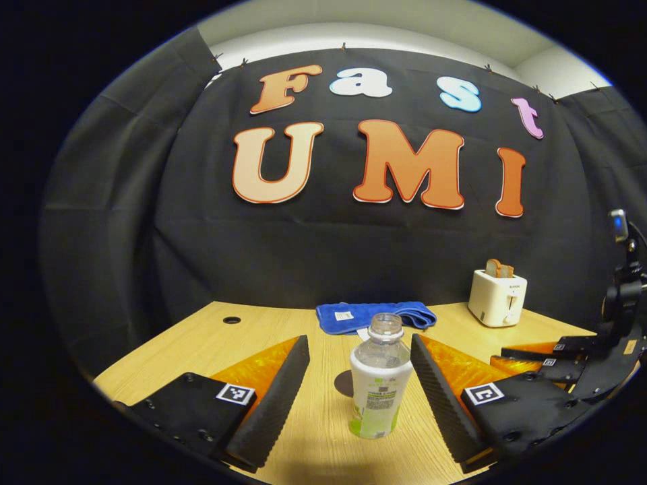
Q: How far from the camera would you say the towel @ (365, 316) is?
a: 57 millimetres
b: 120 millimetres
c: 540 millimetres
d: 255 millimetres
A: c
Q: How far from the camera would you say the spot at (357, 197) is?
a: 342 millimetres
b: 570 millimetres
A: b
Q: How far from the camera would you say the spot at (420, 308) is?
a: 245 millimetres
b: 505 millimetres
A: b
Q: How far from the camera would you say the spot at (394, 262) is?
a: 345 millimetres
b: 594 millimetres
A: b
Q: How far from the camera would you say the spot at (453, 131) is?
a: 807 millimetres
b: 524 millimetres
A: b
